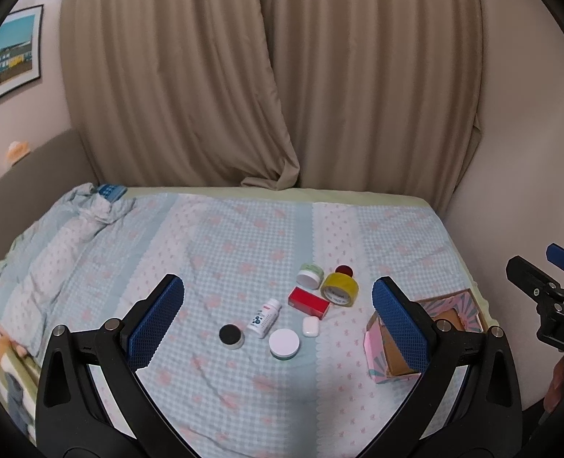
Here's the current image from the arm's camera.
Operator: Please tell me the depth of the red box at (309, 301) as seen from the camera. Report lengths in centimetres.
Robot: 57.0
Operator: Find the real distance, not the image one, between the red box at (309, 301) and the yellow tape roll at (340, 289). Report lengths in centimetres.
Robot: 8.7
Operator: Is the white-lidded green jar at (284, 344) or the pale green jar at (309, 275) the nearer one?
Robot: white-lidded green jar
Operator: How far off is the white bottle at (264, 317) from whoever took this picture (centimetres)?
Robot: 53.3
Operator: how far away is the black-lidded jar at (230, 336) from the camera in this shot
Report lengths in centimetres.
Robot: 48.8
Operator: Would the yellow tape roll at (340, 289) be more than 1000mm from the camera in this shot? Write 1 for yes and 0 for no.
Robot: 0
